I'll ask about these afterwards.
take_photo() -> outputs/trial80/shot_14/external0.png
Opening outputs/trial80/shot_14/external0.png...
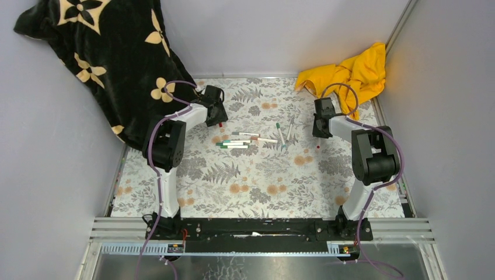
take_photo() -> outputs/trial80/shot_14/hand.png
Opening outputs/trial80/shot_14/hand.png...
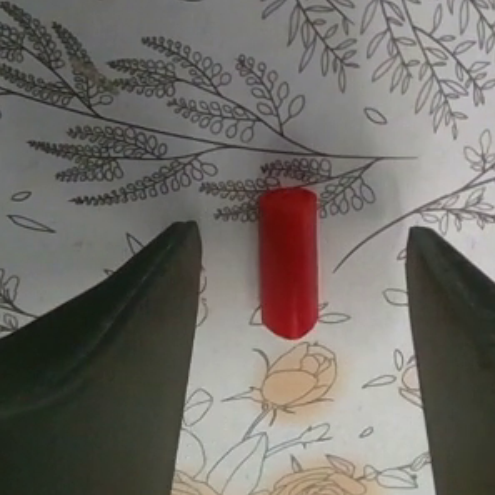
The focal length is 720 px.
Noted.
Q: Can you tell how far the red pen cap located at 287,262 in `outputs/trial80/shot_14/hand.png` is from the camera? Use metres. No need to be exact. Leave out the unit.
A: 0.15
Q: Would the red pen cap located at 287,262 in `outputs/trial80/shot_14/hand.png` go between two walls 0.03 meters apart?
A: yes
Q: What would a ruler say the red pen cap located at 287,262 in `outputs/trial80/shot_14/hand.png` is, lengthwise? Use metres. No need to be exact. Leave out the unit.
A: 0.03
